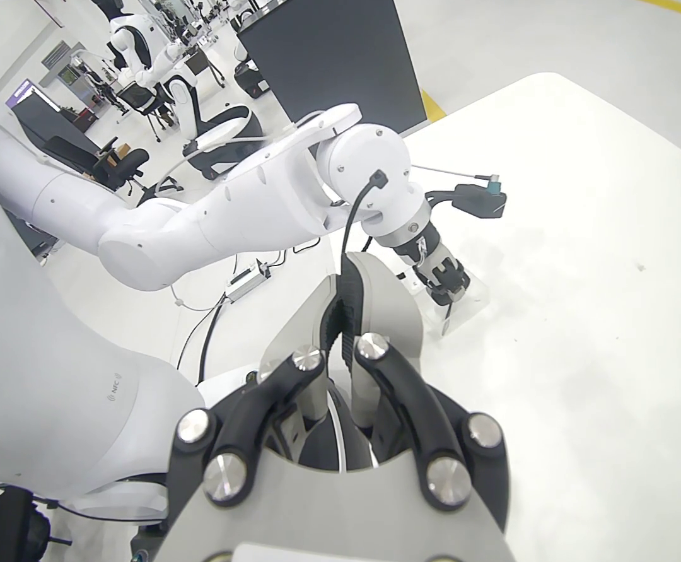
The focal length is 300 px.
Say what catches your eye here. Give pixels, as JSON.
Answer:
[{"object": "clear box", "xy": [475, 308]}]

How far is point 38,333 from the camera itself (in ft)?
1.076

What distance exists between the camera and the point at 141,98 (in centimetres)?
358.5

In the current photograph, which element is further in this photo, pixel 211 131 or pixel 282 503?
pixel 211 131

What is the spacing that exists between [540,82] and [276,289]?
141.9 centimetres

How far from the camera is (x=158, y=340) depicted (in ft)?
6.310

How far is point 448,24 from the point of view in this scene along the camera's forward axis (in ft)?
8.173

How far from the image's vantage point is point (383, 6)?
4.529 ft

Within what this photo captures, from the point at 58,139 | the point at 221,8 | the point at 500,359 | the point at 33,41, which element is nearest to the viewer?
the point at 500,359

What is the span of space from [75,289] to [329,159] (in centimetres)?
380.9

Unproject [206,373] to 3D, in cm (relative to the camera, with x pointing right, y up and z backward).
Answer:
(-69.4, -49.2, -160.0)

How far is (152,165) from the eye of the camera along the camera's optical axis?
3.631 m

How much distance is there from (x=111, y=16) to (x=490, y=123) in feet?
7.868

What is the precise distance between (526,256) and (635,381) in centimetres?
20.2

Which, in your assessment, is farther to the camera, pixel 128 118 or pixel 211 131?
pixel 128 118

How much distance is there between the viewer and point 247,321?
1689mm

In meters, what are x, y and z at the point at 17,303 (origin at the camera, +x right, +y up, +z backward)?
(-0.357, -0.026, -0.308)

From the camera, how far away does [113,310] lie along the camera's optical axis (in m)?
2.395
